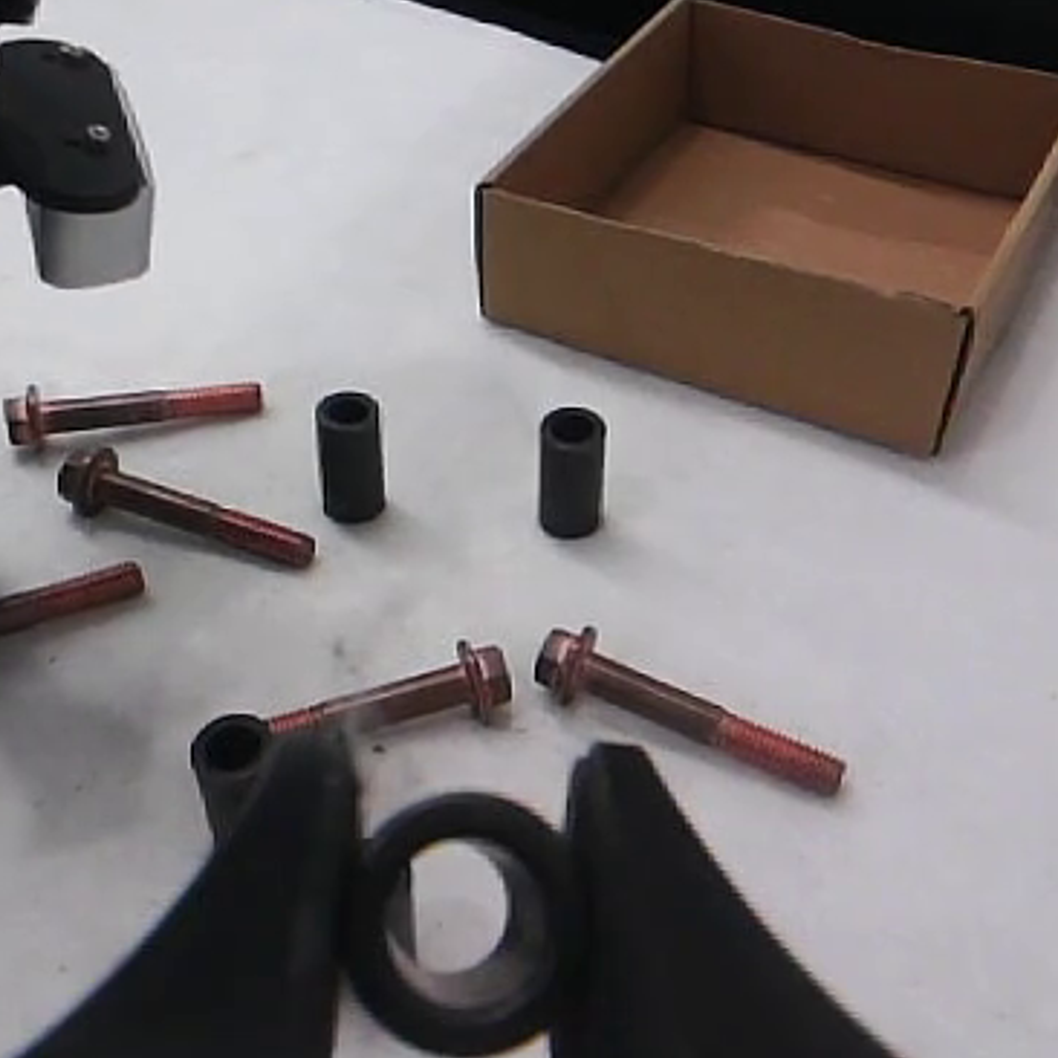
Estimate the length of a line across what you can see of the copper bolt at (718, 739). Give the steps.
Physical size ≈ 6.8 cm
Endpoints: (545, 648), (818, 793)
Size in pixels = √((818 - 545)² + (793 - 648)²) = 309 px
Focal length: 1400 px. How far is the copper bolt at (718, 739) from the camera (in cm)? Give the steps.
Distance from the camera = focal length · physical size / size in pixels = 1400 · 6.8 / 309 = 30.8 cm
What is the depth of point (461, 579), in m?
0.360
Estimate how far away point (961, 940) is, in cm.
28.5
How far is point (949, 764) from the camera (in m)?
0.316
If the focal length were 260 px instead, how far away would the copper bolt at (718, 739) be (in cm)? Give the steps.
Distance from the camera = focal length · physical size / size in pixels = 260 · 6.8 / 309 = 5.7 cm
